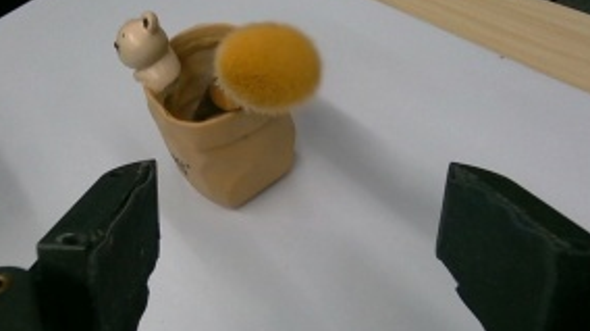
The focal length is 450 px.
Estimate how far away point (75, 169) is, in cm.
31.7
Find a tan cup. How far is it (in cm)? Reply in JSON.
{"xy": [231, 150], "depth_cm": 23.0}
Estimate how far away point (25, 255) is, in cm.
28.3
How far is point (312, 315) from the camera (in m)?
0.23
